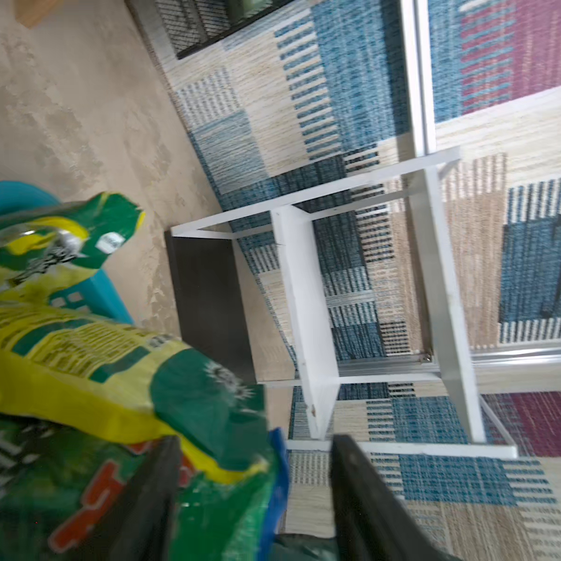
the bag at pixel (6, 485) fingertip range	8 centimetres
